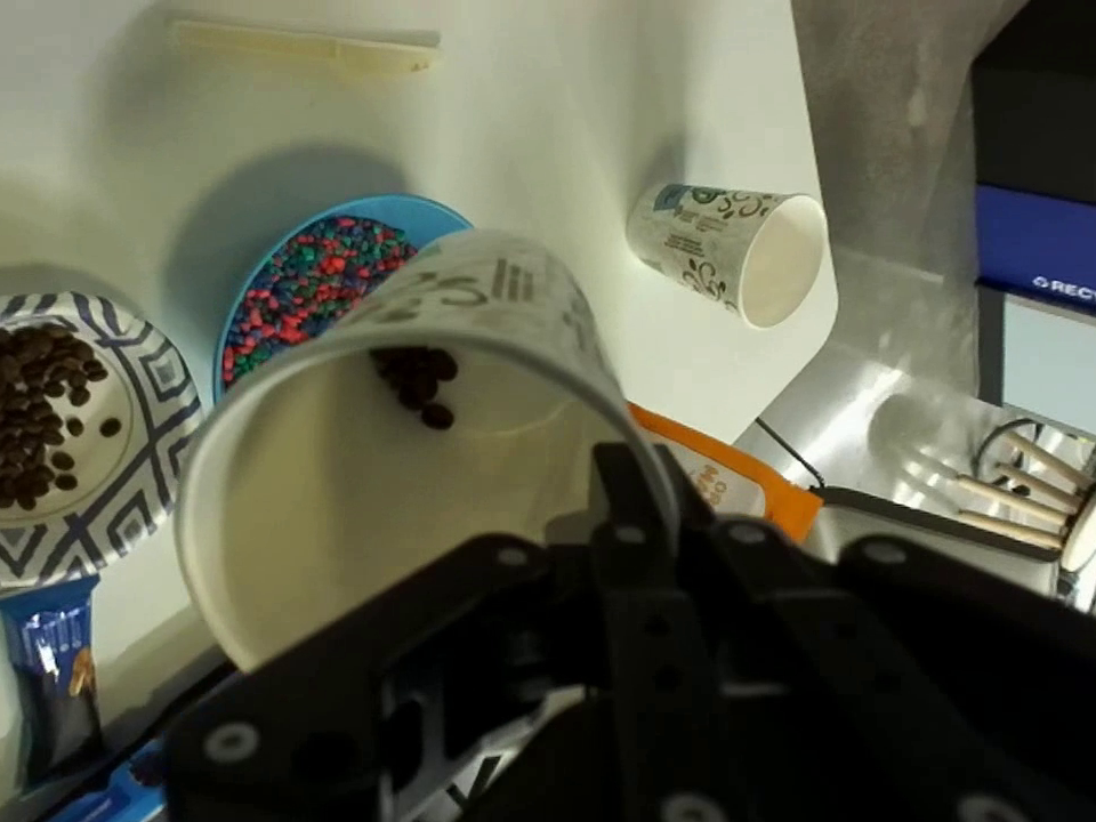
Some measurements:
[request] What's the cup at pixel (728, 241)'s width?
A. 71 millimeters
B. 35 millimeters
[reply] A
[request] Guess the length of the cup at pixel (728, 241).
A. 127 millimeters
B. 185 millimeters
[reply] A
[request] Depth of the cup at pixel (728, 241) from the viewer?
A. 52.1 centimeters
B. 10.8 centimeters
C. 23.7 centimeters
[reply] A
